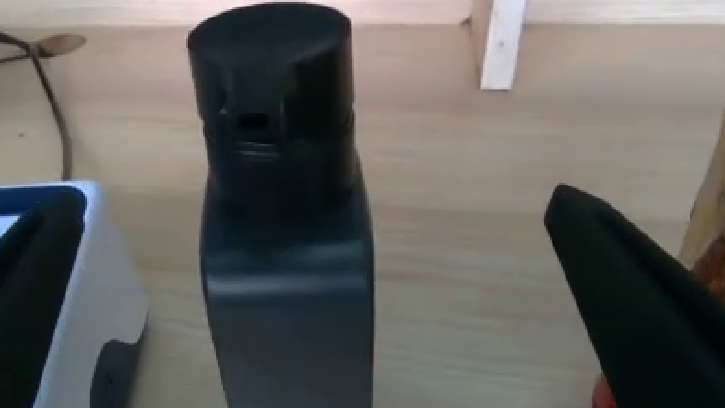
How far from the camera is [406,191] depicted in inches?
12.31

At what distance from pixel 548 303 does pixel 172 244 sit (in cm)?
16.8

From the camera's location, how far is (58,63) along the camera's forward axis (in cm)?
44.4

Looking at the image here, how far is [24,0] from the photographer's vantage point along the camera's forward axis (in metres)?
0.532

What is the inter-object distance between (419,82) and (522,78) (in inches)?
2.51

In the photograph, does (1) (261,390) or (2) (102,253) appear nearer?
(1) (261,390)

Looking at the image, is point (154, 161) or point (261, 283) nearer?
point (261, 283)

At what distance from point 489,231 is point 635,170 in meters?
0.090

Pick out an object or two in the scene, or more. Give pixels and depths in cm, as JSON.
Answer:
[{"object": "black bottle", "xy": [286, 344], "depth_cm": 12.6}]

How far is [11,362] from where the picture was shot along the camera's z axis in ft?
0.266

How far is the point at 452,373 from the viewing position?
0.750 feet

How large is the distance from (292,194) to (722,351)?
0.072 metres

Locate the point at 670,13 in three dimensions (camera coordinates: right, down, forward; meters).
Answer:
(0.213, -0.133, 0.465)

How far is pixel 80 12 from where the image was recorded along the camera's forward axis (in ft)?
1.749

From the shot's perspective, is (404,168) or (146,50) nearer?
(404,168)

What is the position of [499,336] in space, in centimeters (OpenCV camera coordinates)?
(5.2, 5.2, 24.3)

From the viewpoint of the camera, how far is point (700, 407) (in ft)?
0.281

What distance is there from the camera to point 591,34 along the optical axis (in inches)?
17.79
